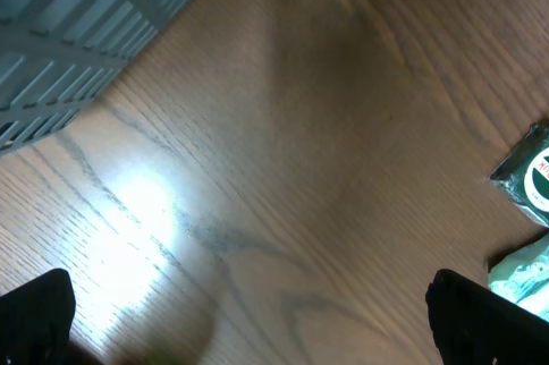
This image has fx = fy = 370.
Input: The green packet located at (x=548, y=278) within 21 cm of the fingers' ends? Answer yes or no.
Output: no
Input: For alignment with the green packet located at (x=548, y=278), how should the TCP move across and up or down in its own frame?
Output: right: 25.1 cm, down: 14.9 cm
